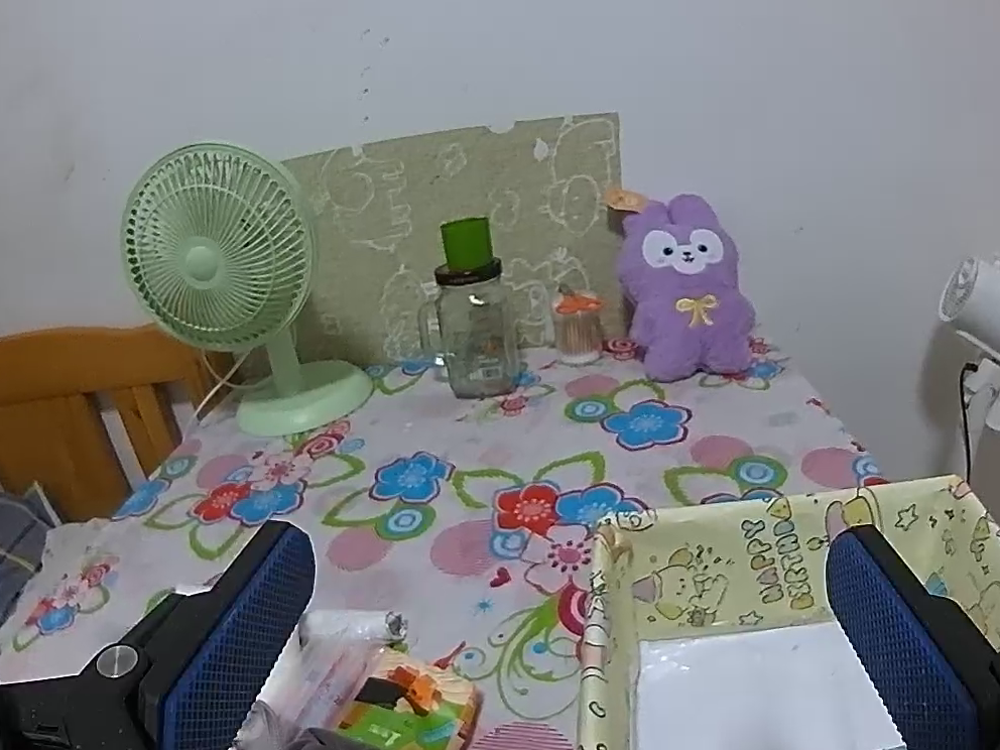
Between the wooden headboard at (38, 414) and the purple plush at (676, 259), the one lying at greater depth is the wooden headboard.
The breadth of the purple plush at (676, 259) is about 120 millimetres.
The segment joining the purple plush at (676, 259) and the yellow cartoon-print box at (716, 569) has a length of 428 millimetres.
From the viewpoint of this photo, the yellow cartoon-print box at (716, 569) is 292 millimetres away.
